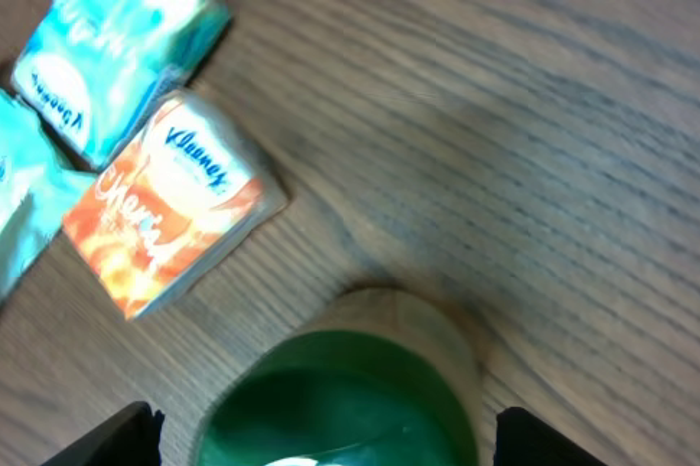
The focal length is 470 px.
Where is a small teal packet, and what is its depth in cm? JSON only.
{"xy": [114, 51], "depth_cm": 16.0}
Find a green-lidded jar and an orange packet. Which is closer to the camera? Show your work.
Green-lidded jar: pixel (335, 440), depth ≈ 8.6 cm
Orange packet: pixel (185, 194), depth ≈ 15.8 cm
Depths: 8.6 < 15.8
Closer: green-lidded jar
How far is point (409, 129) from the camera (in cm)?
16.9
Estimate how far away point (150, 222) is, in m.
0.164
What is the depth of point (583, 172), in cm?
15.7
